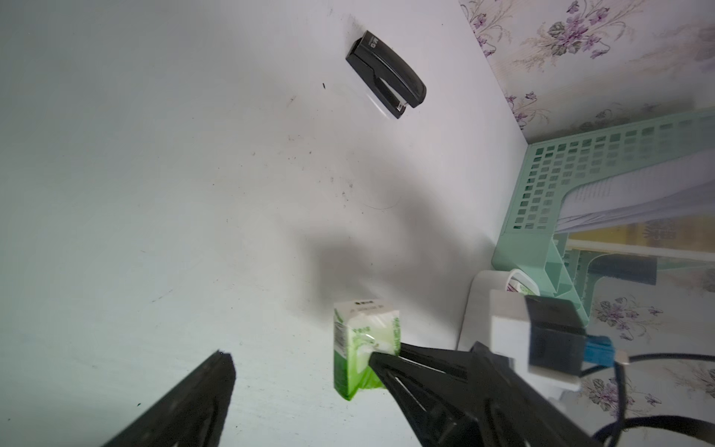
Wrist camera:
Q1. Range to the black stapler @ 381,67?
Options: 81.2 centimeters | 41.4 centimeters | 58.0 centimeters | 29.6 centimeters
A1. 29.6 centimeters

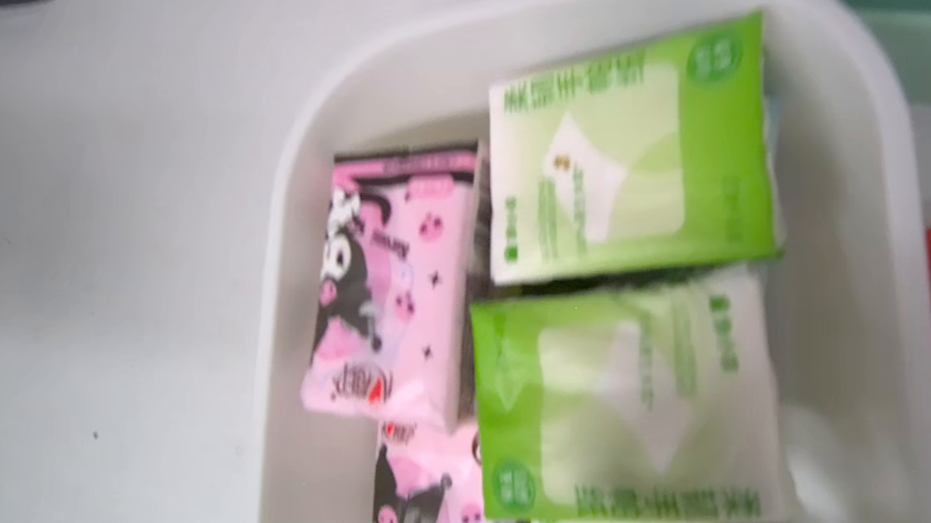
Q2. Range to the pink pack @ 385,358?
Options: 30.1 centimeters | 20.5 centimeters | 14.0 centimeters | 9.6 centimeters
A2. 14.0 centimeters

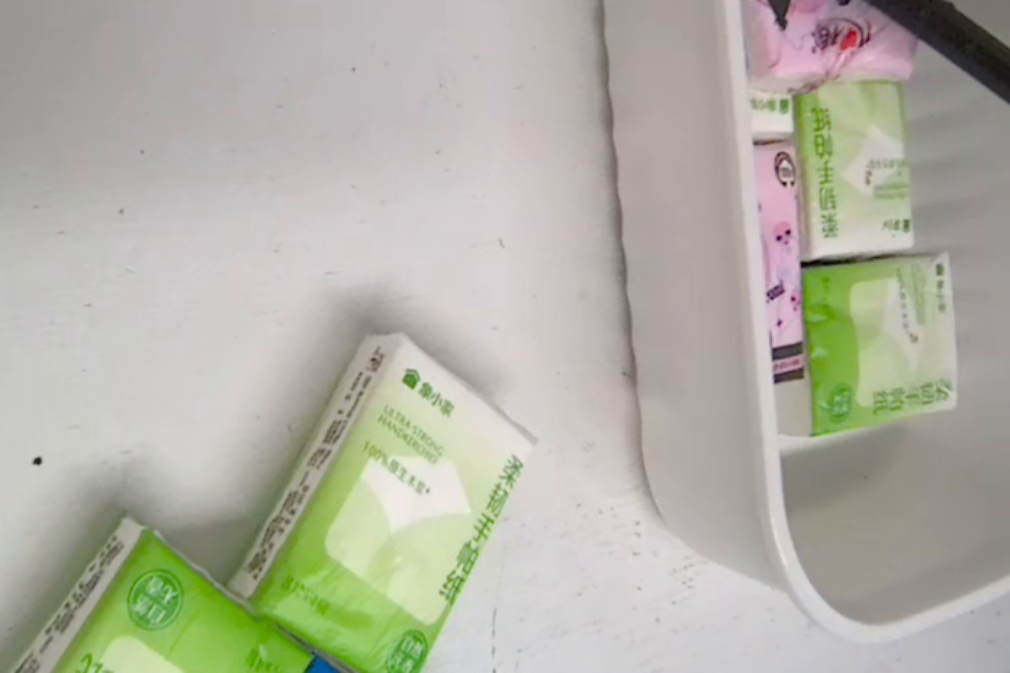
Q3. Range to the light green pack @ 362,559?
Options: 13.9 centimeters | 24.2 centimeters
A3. 24.2 centimeters

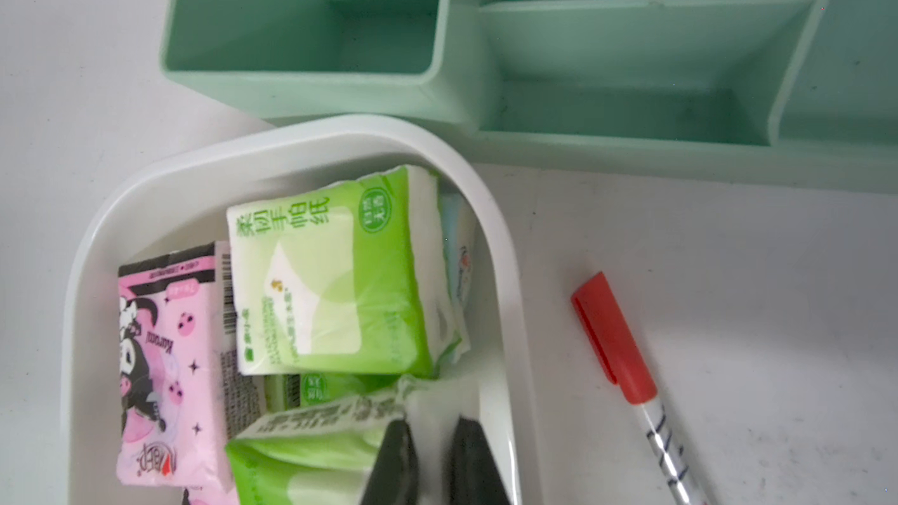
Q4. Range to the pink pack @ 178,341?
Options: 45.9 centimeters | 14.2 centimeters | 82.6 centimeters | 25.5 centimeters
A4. 14.2 centimeters

